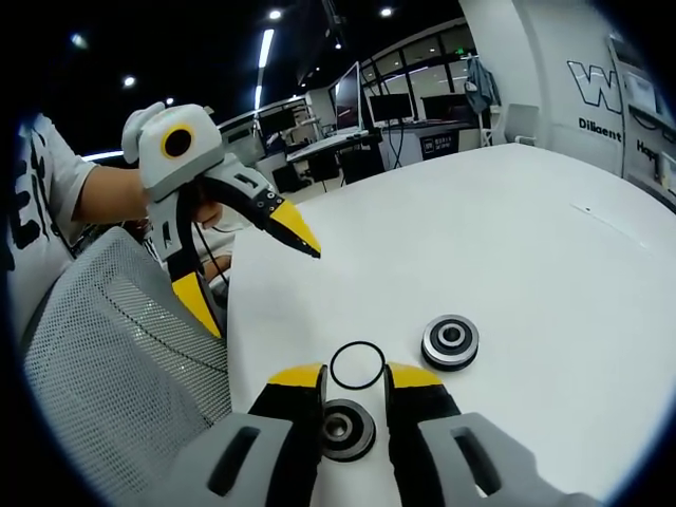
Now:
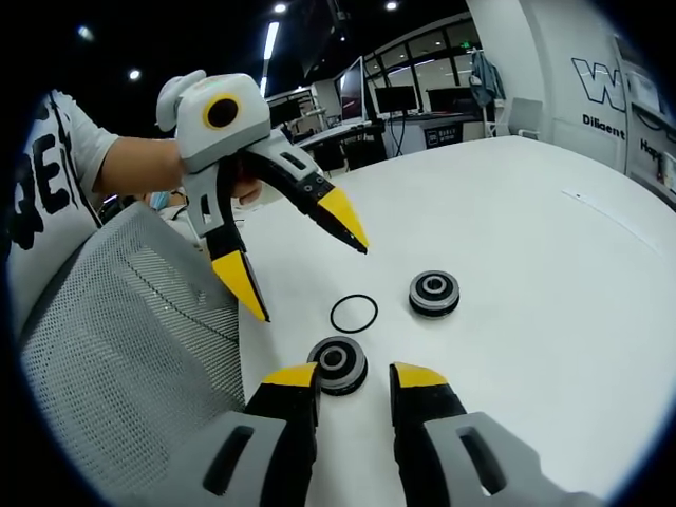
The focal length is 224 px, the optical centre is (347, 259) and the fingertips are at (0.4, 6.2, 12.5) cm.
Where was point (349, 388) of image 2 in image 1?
[357, 455]
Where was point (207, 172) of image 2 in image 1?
[169, 200]
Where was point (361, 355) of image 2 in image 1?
[368, 419]
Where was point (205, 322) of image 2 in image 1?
[191, 354]
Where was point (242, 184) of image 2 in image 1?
[205, 208]
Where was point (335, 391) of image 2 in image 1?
[342, 459]
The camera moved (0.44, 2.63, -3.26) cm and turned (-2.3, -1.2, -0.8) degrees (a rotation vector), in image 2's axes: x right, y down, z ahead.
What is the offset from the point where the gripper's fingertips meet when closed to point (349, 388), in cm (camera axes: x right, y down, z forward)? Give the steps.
In image 1: (357, 455)
Lens distortion: too large to triangulate
Depth by eye ≈ 13.0 cm
Right of the camera ≈ 0.1 cm
Down from the camera ≈ 8.5 cm
Offset = (right, down, depth) − fingertips = (0.1, 8.5, 13.0) − (0.4, 6.2, 12.5) = (-0.3, 2.3, 0.5) cm
Is that point where the fingertips would close? no
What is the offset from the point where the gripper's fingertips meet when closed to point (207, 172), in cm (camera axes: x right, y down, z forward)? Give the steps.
In image 1: (169, 200)
Lens distortion: too large to triangulate
Depth by eye ≈ 13.7 cm
Right of the camera ≈ -10.7 cm
Down from the camera ≈ -6.6 cm
Offset = (right, down, depth) − fingertips = (-10.7, -6.6, 13.7) − (0.4, 6.2, 12.5) = (-11.1, -12.8, 1.2) cm
Is that point where the fingertips would close? no
